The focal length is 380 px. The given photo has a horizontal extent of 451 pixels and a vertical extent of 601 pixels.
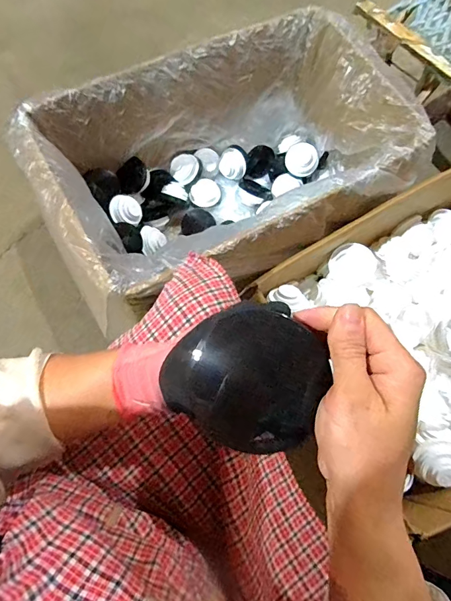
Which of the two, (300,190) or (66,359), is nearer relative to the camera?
(66,359)

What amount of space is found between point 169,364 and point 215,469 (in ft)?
0.655

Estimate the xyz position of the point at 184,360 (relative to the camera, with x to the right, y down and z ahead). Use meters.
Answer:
(-0.033, 0.047, 0.302)

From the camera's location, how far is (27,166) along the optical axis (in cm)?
68.8

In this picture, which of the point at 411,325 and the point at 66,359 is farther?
the point at 411,325

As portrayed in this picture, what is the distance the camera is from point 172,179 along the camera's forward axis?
3.254ft

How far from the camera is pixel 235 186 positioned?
1032mm

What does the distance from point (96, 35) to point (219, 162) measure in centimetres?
66.2

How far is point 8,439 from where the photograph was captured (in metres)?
0.315

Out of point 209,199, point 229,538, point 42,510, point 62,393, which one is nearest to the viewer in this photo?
point 42,510

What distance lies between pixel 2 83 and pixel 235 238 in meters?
1.018

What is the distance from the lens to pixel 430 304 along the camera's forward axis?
0.797 metres

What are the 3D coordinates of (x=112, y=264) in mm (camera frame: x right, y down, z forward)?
(-176, -56, 597)

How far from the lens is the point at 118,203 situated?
87.6 cm

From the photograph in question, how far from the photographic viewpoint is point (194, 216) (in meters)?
0.995

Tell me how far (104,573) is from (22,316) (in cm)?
79.7

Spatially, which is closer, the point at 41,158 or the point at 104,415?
the point at 104,415

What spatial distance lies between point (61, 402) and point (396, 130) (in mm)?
785

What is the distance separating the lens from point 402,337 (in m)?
0.733

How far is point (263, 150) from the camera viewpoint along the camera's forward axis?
1.039 meters

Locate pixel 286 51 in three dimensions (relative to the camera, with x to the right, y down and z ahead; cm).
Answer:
(13.5, -55.9, 86.0)

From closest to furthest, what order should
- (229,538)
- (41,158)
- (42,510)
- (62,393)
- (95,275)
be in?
(42,510)
(62,393)
(229,538)
(95,275)
(41,158)

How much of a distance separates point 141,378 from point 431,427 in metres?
0.560
